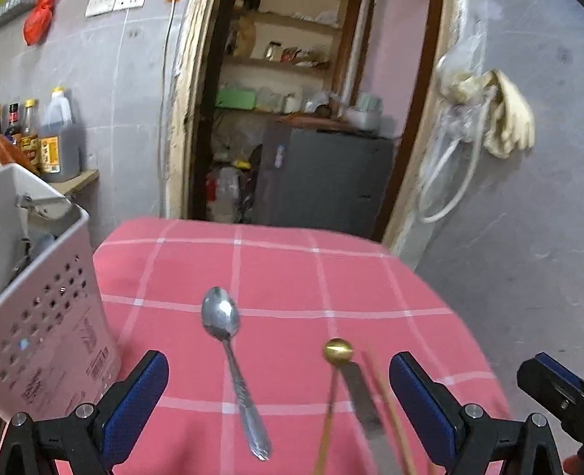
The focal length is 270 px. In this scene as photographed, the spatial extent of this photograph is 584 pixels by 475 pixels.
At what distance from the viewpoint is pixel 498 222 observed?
0.588 m

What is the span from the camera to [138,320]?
227 mm

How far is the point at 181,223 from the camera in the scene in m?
0.391

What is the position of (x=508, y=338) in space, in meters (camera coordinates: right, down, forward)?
(0.565, 0.231, 0.496)

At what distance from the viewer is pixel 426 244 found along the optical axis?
2.928ft

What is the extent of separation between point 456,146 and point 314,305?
2.216 ft

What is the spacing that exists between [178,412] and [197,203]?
1409mm

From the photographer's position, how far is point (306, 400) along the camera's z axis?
191mm

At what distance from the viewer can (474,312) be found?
2.090 feet

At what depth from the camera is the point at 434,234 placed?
85.8 centimetres

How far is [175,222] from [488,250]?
766 mm

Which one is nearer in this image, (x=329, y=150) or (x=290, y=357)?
(x=290, y=357)

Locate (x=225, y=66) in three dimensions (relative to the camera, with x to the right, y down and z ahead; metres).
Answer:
(-0.451, -1.247, 1.628)

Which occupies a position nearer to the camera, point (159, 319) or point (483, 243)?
point (159, 319)

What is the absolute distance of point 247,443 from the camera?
0.488 ft

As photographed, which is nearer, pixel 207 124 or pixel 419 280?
pixel 419 280

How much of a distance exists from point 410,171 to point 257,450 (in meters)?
0.859
